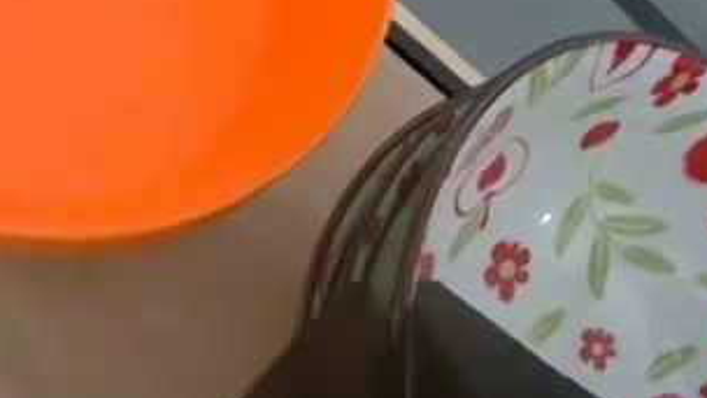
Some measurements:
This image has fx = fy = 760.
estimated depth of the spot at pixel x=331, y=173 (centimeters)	19.4
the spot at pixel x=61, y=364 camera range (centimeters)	16.0
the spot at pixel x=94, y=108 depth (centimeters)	16.3
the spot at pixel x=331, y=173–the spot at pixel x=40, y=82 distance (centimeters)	7.3
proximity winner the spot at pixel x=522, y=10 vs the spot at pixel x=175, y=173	spot at pixel x=175, y=173
